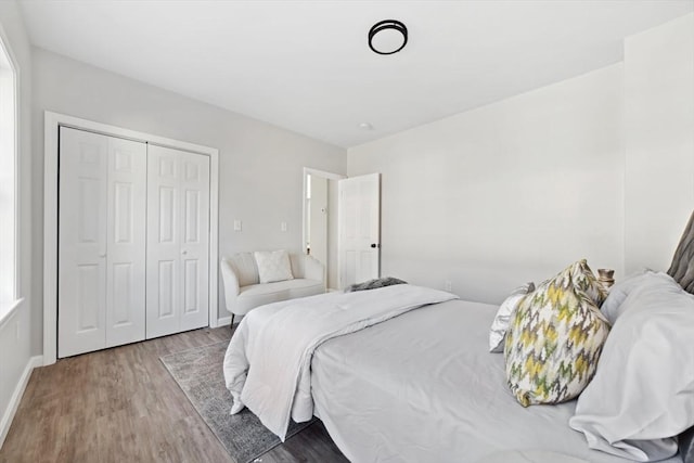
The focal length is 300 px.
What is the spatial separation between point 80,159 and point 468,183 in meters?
3.93

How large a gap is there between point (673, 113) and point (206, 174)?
4.09 metres

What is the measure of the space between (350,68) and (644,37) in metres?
2.24

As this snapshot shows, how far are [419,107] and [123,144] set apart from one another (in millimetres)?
3126

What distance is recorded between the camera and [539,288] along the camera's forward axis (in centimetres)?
106

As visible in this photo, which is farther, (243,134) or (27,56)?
(243,134)

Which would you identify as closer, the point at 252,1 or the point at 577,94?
the point at 252,1

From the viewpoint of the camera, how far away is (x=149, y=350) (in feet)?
8.82

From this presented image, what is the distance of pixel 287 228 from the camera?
4188 mm

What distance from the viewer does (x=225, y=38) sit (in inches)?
89.6

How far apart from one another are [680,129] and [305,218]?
149 inches

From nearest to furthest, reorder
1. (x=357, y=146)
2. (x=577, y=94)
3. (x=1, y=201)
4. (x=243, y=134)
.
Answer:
1. (x=1, y=201)
2. (x=577, y=94)
3. (x=243, y=134)
4. (x=357, y=146)

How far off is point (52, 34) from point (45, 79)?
1.29 ft

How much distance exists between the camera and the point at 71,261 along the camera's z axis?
254 cm

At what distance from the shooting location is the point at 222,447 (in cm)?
149

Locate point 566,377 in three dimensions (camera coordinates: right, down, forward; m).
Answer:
(0.64, 0.42, 0.86)

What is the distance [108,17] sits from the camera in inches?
82.0

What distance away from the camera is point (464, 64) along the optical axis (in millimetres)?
2631

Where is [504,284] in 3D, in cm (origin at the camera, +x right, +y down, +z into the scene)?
(174, 59, 327)

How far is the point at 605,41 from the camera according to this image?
2.33 m

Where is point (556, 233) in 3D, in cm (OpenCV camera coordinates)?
(208, 2, 294)

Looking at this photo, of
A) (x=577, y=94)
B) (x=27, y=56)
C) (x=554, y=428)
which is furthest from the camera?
(x=577, y=94)

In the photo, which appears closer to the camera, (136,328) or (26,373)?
(26,373)
